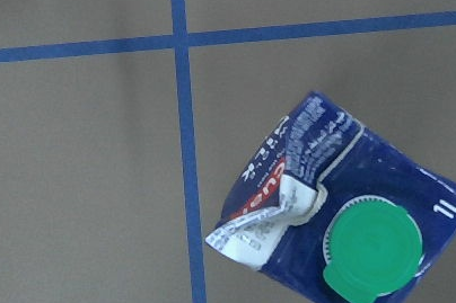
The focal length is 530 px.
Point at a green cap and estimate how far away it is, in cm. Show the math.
Position in the image: (376, 241)
Endpoints: (324, 277), (414, 223)
Size in pixels = √((414 - 324)² + (277 - 223)²) = 105 px
Actual size ≈ 3.5 cm
Distance = focal length × actual size / size in pixels = 530 × 3.5 / 105 = 17.7 cm
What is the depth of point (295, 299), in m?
0.371
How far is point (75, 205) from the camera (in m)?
0.376
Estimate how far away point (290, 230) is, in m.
0.179
